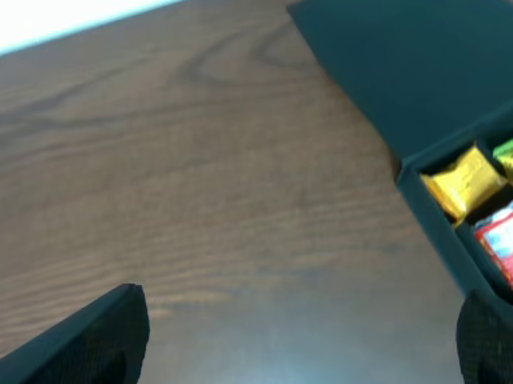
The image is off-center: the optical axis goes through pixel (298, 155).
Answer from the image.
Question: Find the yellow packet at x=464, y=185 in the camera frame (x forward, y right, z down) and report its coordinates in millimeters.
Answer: (413, 157, 29)

